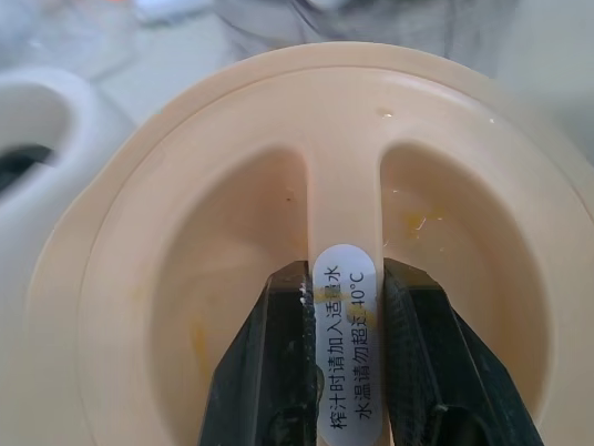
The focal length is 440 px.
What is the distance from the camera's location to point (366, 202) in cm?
9.4

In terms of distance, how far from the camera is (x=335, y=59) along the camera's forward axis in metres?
0.114

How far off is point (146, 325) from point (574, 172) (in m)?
0.106

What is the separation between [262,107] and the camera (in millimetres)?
109

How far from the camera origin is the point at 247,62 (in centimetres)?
11.4

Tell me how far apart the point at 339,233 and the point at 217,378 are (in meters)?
0.040

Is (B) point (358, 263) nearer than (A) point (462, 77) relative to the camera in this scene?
Yes

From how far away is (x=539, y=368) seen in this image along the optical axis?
9.1 cm

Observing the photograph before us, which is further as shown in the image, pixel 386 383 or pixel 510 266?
pixel 510 266

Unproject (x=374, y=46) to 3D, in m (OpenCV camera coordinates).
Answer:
(0.020, -0.047, 0.116)

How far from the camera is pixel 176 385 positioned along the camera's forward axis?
0.322 ft

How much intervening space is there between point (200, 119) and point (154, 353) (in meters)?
0.057

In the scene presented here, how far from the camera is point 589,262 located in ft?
0.316

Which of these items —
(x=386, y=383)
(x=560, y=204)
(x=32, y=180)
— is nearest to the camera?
(x=386, y=383)

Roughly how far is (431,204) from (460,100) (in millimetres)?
27

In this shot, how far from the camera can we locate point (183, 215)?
10.1cm

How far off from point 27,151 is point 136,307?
134 millimetres

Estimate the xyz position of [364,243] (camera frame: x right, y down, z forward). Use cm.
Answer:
(1.4, 0.4, 8.9)

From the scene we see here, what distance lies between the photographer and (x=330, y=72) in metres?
0.112

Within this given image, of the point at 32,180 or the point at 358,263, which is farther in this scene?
the point at 32,180

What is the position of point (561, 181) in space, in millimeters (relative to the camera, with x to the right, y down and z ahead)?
(63, -10, 103)

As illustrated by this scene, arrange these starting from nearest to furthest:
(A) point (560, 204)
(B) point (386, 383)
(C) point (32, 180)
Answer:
1. (B) point (386, 383)
2. (A) point (560, 204)
3. (C) point (32, 180)

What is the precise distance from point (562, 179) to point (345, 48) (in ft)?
0.207
